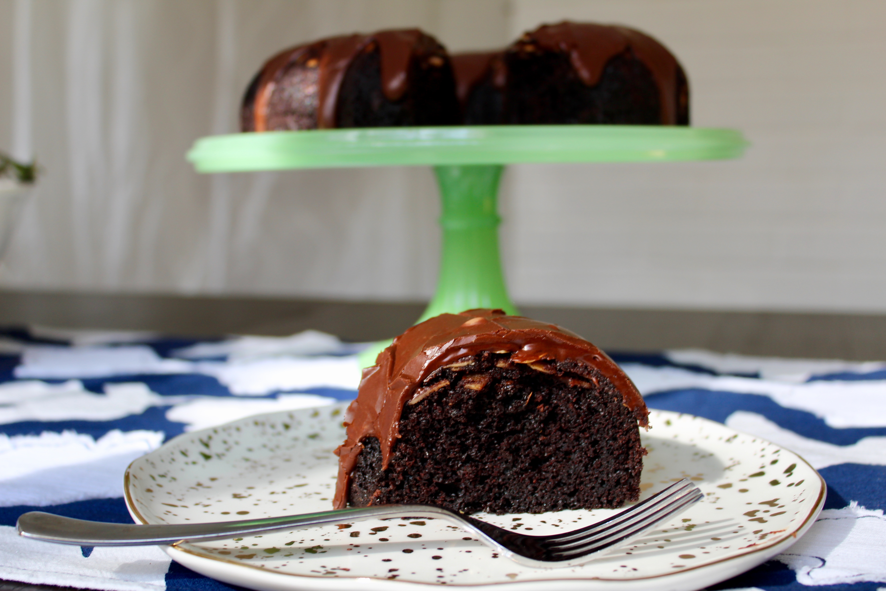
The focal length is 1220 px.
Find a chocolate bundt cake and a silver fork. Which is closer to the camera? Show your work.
Chocolate bundt cake: pixel (491, 421), depth ≈ 40.2 cm
Silver fork: pixel (485, 532), depth ≈ 34.7 cm
Compare the depths: 34.7 < 40.2
Closer: silver fork
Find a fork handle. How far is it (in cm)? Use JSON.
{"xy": [204, 530], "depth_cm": 33.4}
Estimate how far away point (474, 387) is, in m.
0.395
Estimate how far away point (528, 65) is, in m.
0.556
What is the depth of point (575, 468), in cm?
40.4
